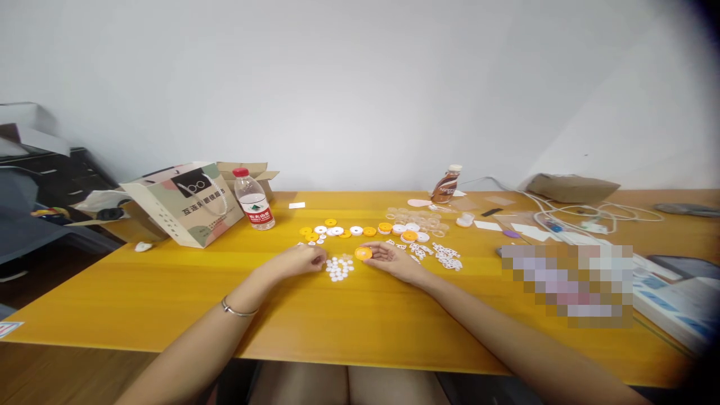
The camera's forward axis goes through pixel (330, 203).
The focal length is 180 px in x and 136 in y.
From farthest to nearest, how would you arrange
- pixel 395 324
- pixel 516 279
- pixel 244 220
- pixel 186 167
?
pixel 244 220
pixel 186 167
pixel 516 279
pixel 395 324

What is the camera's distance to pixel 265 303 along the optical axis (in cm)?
31.2

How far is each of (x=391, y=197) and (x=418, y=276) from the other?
1.452ft

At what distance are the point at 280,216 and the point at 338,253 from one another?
251mm

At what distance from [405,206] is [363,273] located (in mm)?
370

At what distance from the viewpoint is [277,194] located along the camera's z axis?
0.712 meters

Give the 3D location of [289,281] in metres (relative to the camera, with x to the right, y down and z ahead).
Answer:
(-0.082, 0.205, 0.351)

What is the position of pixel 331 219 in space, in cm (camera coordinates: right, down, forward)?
(0.1, 6.4, 52.6)

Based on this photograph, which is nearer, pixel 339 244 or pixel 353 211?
pixel 339 244

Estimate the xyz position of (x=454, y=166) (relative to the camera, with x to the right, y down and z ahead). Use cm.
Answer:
(36.5, -14.3, 52.3)

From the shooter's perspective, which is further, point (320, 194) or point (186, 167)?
point (320, 194)

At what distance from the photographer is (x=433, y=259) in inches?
14.83

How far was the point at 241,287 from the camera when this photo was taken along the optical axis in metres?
0.273

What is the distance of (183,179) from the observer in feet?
1.206

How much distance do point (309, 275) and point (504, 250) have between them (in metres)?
0.439

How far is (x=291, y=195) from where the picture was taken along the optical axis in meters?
0.696

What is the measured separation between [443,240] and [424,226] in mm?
62

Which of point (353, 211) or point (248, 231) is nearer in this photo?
point (248, 231)

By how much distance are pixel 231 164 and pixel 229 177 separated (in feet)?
0.617

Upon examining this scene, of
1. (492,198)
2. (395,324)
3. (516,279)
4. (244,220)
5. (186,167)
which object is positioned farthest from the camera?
(492,198)

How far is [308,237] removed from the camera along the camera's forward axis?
0.458 m

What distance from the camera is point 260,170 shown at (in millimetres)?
615

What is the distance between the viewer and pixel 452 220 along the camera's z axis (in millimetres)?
509
